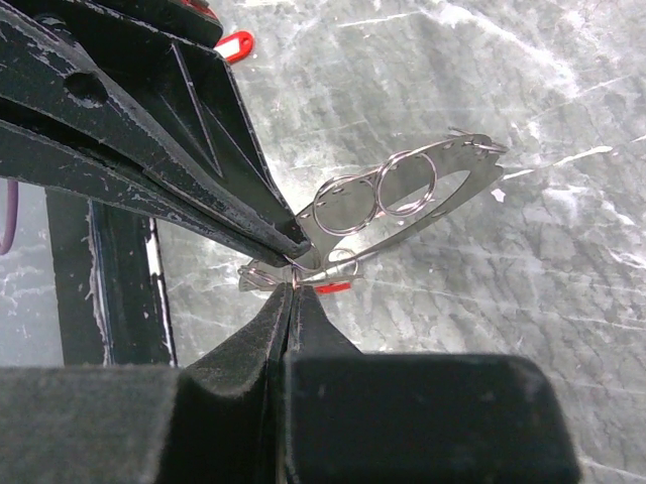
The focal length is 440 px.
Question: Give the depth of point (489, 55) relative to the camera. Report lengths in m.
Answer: ~0.272m

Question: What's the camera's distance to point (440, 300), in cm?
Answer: ~27.0cm

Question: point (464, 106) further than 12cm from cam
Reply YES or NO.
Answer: YES

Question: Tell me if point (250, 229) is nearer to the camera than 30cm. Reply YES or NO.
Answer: YES

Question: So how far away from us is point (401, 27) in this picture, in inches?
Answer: ~11.6in

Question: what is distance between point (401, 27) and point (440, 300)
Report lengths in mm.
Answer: ~184mm

